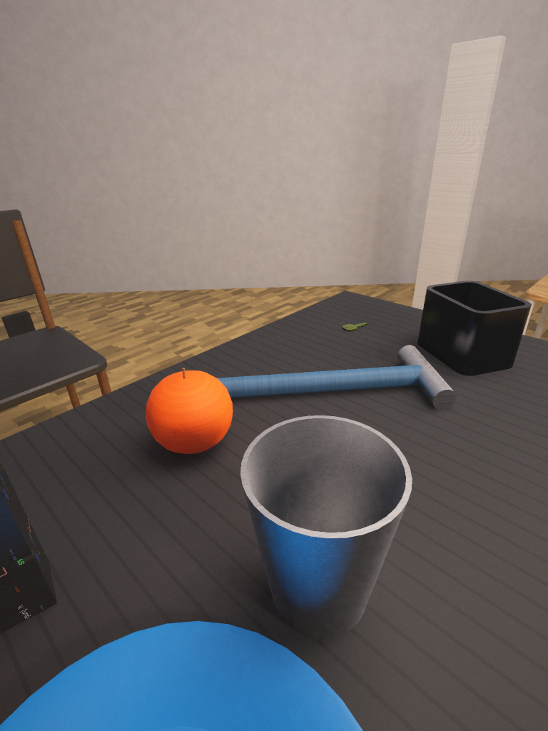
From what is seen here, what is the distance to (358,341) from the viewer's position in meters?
0.60

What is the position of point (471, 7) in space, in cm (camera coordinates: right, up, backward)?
(116.5, 211.4, -235.0)

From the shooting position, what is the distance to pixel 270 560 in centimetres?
21.6

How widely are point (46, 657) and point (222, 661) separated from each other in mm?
110

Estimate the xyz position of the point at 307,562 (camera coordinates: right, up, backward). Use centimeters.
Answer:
(1.6, -9.6, -19.3)

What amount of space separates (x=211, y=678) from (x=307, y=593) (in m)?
0.07

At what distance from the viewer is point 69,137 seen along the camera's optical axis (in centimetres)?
265.4

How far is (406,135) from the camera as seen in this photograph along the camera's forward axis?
8.757ft

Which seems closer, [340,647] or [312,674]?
[312,674]

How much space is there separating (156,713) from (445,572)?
0.654 feet

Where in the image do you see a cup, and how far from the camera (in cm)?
[325, 497], 27.7 cm

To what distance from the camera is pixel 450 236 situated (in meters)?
1.96

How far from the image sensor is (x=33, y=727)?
7.90 inches

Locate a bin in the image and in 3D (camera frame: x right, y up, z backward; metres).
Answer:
(471, 329), at (0.239, 0.044, -0.481)

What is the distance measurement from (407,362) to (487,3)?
3012 mm

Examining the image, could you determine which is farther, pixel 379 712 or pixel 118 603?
pixel 118 603

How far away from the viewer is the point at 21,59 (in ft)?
8.04

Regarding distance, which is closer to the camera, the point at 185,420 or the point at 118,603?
the point at 118,603

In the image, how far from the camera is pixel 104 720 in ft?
0.68
